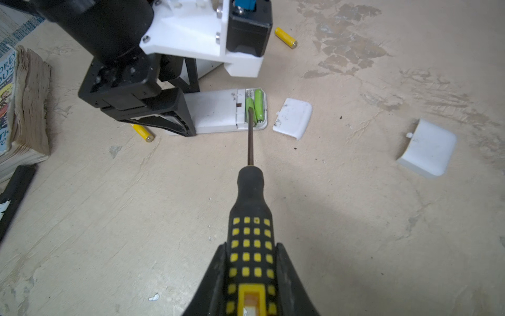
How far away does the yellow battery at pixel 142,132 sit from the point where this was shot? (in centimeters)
I'd estimate 22.3 centimeters.
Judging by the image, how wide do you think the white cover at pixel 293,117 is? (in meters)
About 0.037 meters across.
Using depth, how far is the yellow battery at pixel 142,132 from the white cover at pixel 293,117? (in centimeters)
It's about 18.8 centimeters.
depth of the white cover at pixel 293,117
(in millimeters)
It's roughly 212 millimeters from the lens.
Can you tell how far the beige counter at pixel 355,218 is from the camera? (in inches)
Around 6.6 inches.
